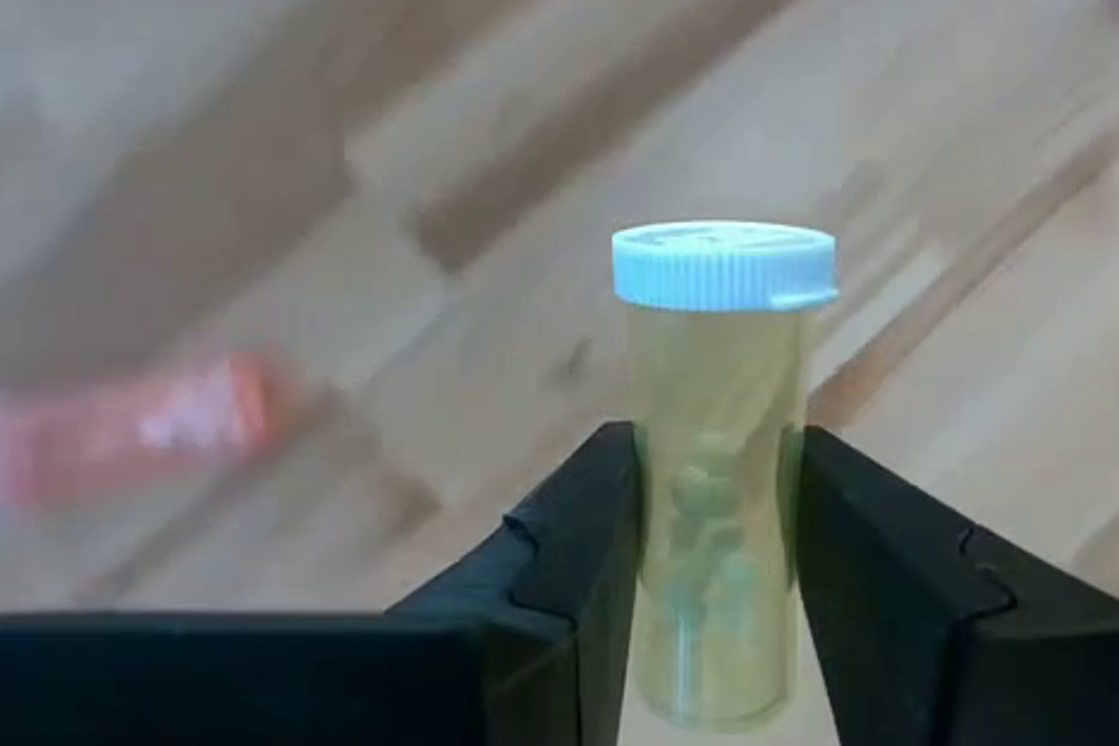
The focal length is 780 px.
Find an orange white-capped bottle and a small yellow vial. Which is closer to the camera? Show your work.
Orange white-capped bottle: pixel (32, 453), depth: about 19.3 cm
Small yellow vial: pixel (723, 283), depth: about 8.7 cm
Comparison: 8.7 < 19.3
Closer to the camera: small yellow vial
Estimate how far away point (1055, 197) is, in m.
0.236
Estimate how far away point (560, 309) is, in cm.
21.4
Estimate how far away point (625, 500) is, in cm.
8.1
